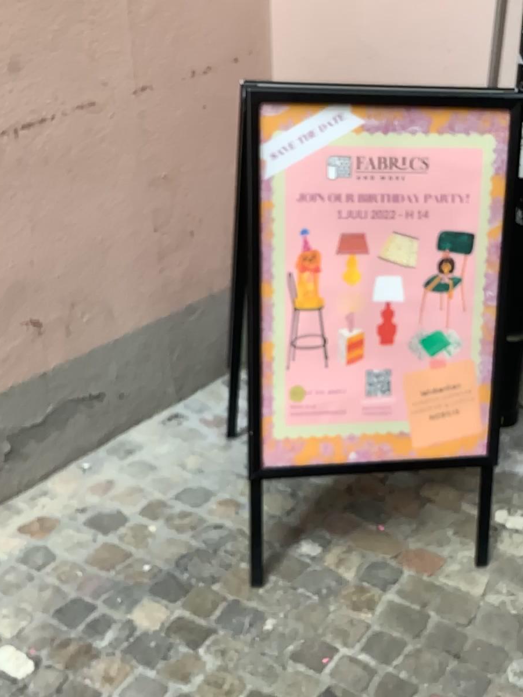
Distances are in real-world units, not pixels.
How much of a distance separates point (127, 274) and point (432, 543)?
3.73 ft

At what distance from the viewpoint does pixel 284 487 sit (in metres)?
2.52

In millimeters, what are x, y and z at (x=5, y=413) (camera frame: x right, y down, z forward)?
(-657, 169, 2454)

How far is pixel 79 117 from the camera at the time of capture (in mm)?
2408

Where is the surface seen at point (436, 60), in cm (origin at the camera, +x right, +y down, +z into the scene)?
(50, -82, 272)

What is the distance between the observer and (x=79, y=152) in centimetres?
244

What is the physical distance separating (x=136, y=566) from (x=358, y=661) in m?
0.61

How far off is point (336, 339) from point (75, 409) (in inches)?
34.4

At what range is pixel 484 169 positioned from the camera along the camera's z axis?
2.18 meters

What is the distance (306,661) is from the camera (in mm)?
2018

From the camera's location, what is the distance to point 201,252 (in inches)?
117

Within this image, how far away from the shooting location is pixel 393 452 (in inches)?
88.7

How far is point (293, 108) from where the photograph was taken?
2.11m

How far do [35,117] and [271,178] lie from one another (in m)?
0.61

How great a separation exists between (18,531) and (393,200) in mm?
1247

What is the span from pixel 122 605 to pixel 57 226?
960 millimetres

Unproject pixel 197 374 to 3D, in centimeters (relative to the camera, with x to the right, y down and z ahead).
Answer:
(-21, 9, 314)

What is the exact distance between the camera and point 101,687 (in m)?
1.94
